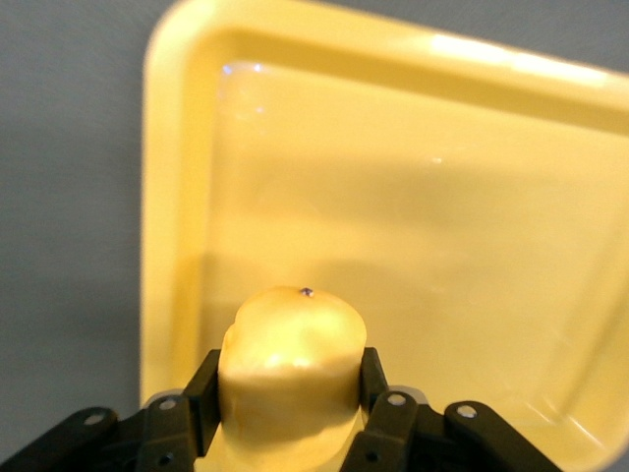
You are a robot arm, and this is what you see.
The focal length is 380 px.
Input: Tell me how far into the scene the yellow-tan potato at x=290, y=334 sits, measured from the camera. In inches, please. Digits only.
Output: 5.3
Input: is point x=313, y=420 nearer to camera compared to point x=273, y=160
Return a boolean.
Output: True
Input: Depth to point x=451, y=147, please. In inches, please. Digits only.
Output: 8.1
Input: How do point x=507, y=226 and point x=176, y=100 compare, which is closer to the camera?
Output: point x=176, y=100
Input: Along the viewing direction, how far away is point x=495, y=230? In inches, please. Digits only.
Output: 9.0
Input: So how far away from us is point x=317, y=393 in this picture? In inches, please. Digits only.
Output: 5.3
